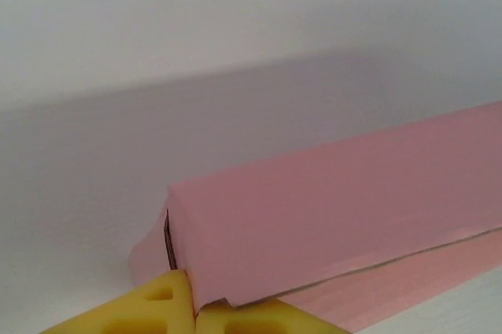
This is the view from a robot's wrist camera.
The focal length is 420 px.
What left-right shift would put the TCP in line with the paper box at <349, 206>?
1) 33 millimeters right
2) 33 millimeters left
1
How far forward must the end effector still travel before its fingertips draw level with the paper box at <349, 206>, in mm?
12 millimeters
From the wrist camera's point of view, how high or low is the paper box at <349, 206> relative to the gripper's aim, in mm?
16 millimeters up
